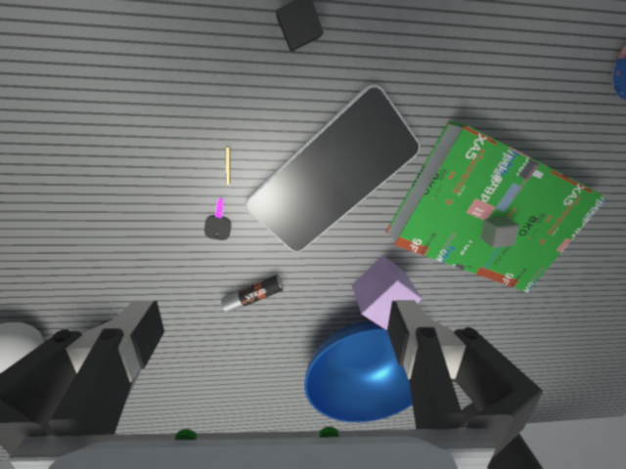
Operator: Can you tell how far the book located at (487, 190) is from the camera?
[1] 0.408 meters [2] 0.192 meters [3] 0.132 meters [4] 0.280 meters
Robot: [4] 0.280 meters
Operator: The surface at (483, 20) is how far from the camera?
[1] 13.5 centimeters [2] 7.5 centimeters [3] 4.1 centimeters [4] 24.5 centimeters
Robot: [4] 24.5 centimeters
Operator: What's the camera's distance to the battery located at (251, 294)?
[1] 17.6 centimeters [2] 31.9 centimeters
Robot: [2] 31.9 centimeters
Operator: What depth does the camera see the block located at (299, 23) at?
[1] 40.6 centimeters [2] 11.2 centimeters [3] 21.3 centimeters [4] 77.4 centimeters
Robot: [3] 21.3 centimeters
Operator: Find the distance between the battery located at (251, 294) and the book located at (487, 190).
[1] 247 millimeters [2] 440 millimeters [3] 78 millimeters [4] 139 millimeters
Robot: [1] 247 millimeters
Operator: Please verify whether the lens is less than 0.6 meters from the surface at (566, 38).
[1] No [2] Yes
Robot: [2] Yes
